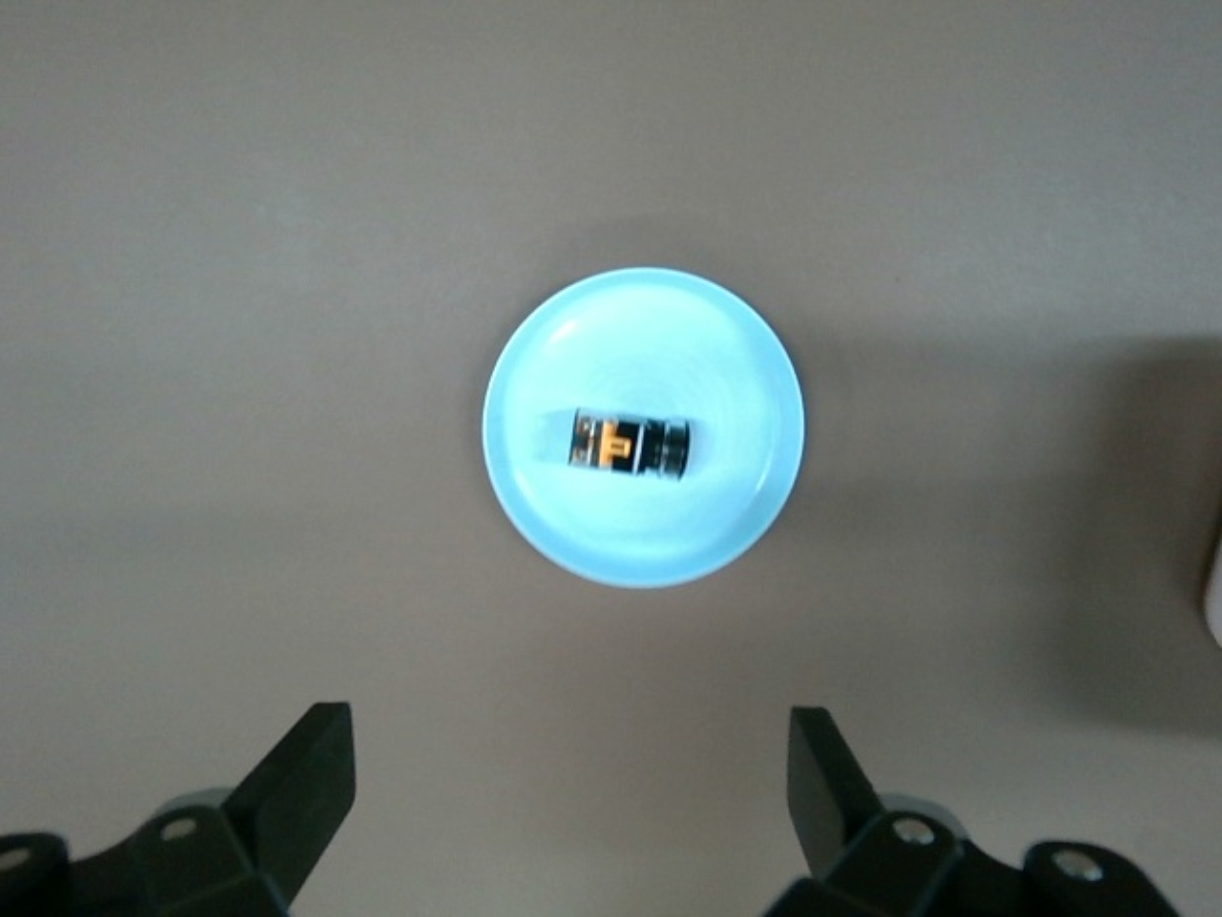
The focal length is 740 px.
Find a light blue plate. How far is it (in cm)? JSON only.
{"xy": [646, 342], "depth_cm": 43.1}
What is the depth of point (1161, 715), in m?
0.483
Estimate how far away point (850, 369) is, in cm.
43.9
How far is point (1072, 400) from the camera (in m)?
0.442
